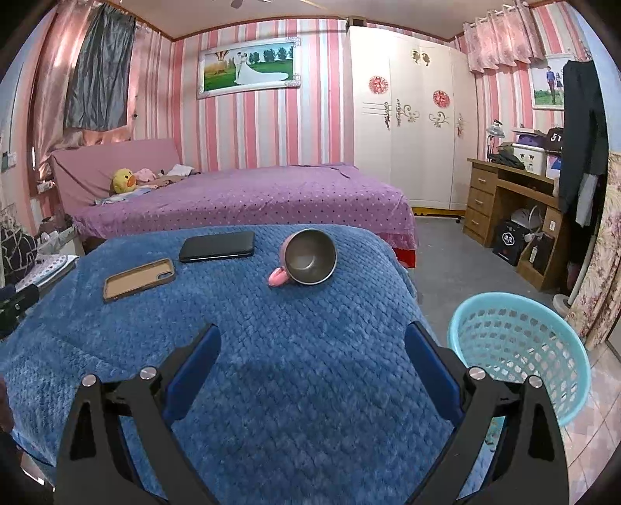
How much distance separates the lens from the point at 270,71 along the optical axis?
2.24 metres

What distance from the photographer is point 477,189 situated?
171.3 cm

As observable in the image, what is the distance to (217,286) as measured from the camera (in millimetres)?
340

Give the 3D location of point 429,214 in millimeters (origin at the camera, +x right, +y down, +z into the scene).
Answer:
(1313, -463, 2447)

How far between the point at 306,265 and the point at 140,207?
4.040 ft

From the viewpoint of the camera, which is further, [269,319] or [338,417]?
[269,319]

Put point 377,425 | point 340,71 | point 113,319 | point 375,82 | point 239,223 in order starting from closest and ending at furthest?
point 377,425, point 113,319, point 239,223, point 375,82, point 340,71

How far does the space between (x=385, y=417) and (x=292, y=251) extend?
9.38 inches

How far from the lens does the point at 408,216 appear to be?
104.2 cm

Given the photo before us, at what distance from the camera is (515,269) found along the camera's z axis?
1.32 meters

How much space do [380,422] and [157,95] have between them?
11.209ft

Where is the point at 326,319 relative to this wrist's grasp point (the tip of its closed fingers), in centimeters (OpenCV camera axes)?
(1.5, 3.9, 14.5)

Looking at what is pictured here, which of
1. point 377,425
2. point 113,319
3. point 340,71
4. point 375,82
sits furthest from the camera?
point 340,71

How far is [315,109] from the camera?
8.204 feet

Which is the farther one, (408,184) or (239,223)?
(408,184)

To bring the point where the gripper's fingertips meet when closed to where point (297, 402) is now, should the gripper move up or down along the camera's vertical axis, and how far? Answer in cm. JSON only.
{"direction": "down", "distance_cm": 8.9}

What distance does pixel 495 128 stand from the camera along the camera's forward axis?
1443 mm

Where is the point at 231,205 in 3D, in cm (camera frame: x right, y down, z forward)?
(-36.7, -22.5, 103.0)

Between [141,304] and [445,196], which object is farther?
[445,196]

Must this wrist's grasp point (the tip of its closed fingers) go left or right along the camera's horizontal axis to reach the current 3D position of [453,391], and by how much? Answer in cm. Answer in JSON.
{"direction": "right", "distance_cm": 4.7}

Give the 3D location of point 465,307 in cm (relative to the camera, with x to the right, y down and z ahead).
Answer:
(21.2, 7.2, 27.6)

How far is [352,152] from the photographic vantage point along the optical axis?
2296 millimetres

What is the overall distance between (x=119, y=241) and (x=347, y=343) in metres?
0.62

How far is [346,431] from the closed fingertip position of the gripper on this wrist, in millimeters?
108

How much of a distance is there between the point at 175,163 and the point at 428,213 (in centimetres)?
311.9

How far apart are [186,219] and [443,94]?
2.72 metres

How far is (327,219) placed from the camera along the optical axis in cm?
105.8
